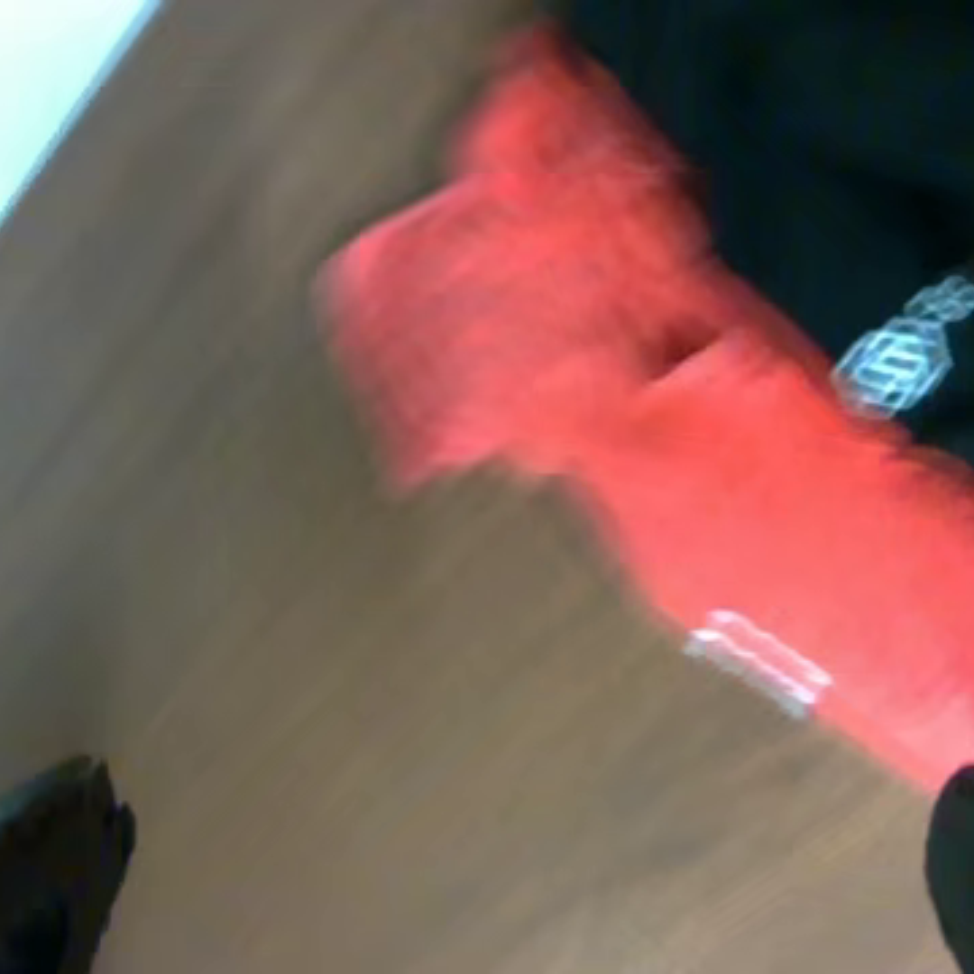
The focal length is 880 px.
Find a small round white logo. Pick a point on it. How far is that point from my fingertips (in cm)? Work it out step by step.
Where the fingertips would meet: pixel (523, 806), depth ≈ 9.5 cm
Small round white logo: pixel (910, 347), depth ≈ 24.8 cm
Ahead = object depth − fingertip depth = 24.8 − 9.5 = 15.3 cm
Right of the fingertips ≈ 10.9 cm
Down from the fingertips ≈ -7.3 cm
Total distance = √(ahead² + right² + down²) = √(15.3² + 10.9² + (-7.3)²) = 20.2 cm
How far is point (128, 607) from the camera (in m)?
0.400
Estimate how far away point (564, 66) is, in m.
0.286
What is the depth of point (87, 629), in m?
0.409
